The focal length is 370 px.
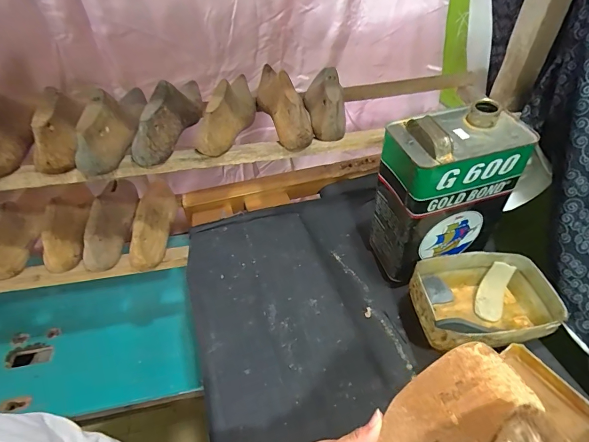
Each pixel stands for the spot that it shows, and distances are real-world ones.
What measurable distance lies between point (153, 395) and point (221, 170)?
0.61 meters

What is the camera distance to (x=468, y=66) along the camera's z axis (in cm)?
82.8

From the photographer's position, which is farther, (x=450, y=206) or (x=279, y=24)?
(x=279, y=24)

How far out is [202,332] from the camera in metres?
0.52

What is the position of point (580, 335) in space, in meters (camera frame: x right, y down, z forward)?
(0.438, 0.175, 0.559)

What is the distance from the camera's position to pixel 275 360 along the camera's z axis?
500 mm

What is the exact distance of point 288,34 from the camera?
97.2cm

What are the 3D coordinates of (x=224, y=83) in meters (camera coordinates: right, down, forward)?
(-0.105, -0.205, 0.547)

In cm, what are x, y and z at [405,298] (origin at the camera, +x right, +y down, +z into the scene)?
(17.9, 12.5, 59.2)

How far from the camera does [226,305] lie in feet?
1.83

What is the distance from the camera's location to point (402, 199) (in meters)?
0.48

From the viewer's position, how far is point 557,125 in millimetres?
591

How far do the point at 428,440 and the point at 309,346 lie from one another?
27.4cm

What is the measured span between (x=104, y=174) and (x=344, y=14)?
0.80 m

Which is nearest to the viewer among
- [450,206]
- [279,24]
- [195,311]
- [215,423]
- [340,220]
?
[215,423]

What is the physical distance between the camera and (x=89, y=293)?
882 mm

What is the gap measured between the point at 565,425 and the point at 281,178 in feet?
1.91

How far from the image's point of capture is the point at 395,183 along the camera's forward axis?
496 millimetres

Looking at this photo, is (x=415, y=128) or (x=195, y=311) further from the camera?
(x=195, y=311)

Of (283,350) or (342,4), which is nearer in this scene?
(283,350)

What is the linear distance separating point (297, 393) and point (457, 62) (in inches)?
31.64

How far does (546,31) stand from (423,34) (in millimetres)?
425

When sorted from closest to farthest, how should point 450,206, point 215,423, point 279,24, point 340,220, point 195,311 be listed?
point 215,423, point 450,206, point 195,311, point 340,220, point 279,24
